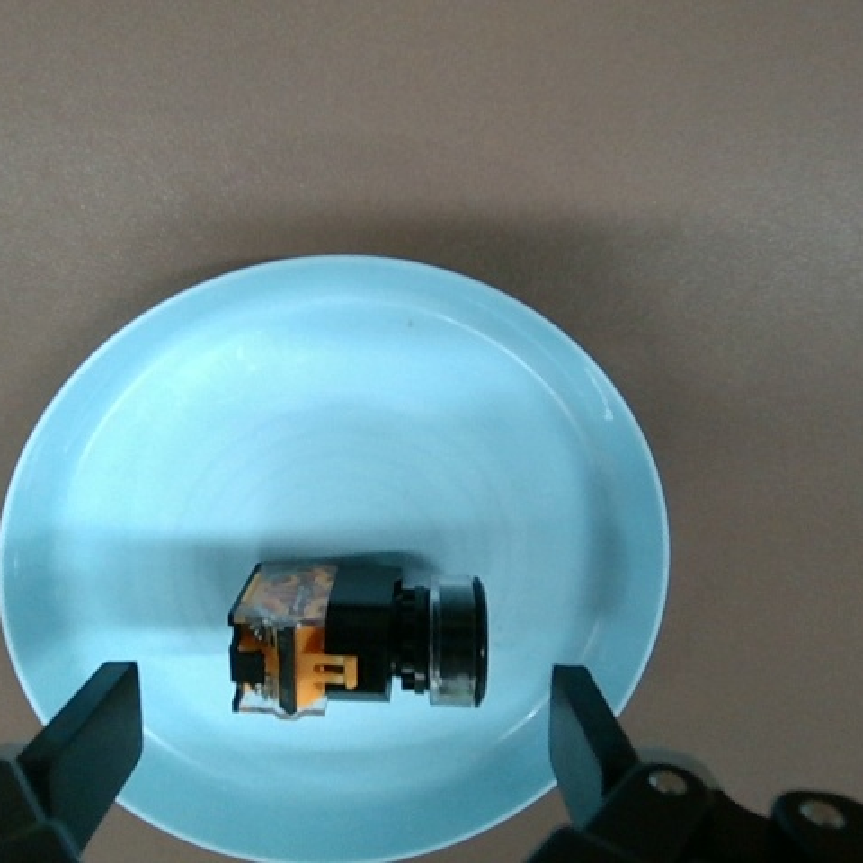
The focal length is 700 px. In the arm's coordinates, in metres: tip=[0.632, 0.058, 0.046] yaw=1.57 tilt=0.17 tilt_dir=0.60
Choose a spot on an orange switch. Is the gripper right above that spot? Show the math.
Orange switch: pixel (356, 642)
Where the gripper would land: (343, 672)
Error right in the image ≈ 0.003 m
Error up in the image ≈ 0.008 m
Image right, in the arm's axes = (cos(yaw), sin(yaw)) = (cos(1.57), sin(1.57)) = (0.001, 1.000)
Image up, in the arm's axes = (-sin(yaw), cos(yaw)) = (-1.000, 0.001)
Move = error right × image right + error up × image up = 0.003 × (0.001, 1.000) + 0.008 × (-1.000, 0.001) = (-0.008, 0.003) m
Goal = tip + move = (0.632, 0.058) + (-0.008, 0.003) = (0.624, 0.061) m
Length of the move = √((-0.008)² + 0.003²) = 0.009 m
Lined up (within 0.02 m)? 0.009 < 0.02, so yes
